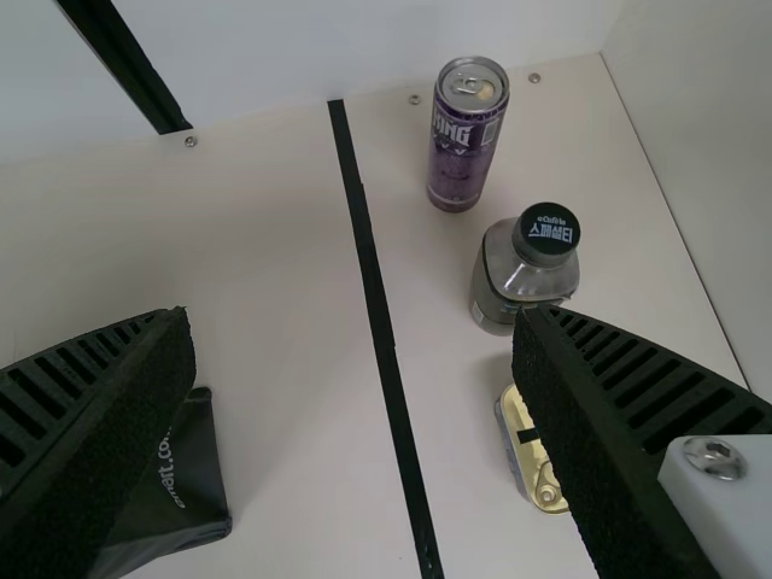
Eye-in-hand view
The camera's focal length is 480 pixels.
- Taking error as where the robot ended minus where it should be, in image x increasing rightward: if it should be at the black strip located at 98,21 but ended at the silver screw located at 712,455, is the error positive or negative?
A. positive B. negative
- A
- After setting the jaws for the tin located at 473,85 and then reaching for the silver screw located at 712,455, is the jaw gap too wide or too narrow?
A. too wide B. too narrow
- A
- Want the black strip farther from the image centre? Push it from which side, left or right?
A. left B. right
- B
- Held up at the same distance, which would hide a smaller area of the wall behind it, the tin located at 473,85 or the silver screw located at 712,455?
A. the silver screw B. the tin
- A
